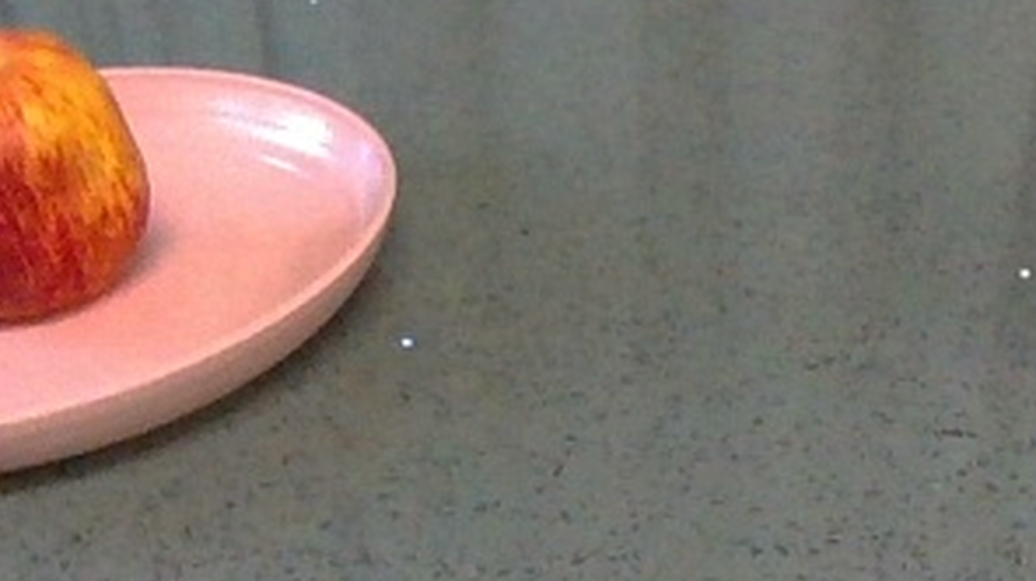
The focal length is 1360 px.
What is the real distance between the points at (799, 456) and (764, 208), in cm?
12.5
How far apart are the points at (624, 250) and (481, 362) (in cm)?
6.8
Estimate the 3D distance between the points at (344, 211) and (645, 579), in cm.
16.5
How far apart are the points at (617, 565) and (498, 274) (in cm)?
12.6
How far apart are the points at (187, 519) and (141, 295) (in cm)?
8.1
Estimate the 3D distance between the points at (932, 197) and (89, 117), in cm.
23.9
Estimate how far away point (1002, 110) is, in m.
0.48
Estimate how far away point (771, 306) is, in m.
0.37
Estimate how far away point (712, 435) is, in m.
0.32
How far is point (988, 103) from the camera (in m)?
0.48
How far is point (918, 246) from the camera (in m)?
0.40
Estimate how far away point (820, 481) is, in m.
0.30
